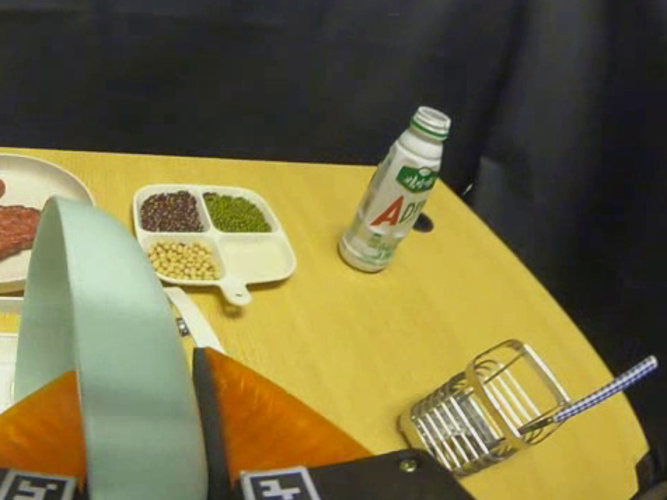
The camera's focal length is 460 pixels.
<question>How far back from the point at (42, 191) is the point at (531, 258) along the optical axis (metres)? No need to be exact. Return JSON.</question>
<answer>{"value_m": 0.57}</answer>
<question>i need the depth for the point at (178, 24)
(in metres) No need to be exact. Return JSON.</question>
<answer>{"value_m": 0.54}</answer>
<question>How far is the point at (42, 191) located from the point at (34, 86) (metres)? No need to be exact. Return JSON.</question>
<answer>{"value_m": 0.24}</answer>
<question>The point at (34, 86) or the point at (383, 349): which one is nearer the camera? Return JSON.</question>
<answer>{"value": "point at (383, 349)"}</answer>
